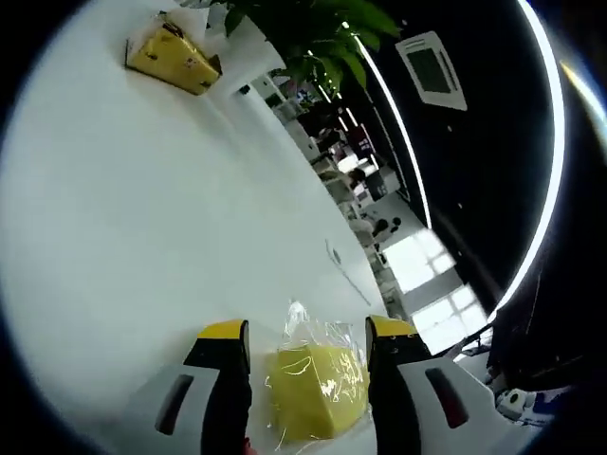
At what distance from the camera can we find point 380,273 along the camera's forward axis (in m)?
4.74

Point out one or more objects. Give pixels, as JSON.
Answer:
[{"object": "small yellow box", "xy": [174, 58]}]

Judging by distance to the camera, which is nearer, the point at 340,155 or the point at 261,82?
the point at 261,82

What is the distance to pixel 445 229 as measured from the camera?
4.37 m

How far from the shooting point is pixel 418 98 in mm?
2310

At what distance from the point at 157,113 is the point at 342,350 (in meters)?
0.26

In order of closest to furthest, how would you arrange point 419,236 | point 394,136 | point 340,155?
point 340,155 → point 394,136 → point 419,236

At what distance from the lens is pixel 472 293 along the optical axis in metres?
3.54

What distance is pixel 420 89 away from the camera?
1.90m

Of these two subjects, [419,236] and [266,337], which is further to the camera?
[419,236]

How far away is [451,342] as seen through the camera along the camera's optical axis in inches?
124.95

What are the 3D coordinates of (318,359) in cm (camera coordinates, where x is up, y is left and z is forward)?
(-8.5, -0.7, 10.9)

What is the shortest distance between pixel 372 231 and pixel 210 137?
300.7 cm

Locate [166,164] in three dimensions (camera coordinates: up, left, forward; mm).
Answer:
(46, 103, 116)

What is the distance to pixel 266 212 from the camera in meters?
0.24

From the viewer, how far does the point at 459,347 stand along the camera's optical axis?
68.5cm

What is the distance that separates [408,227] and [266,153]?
6.33 metres

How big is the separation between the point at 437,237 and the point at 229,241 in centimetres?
628.1
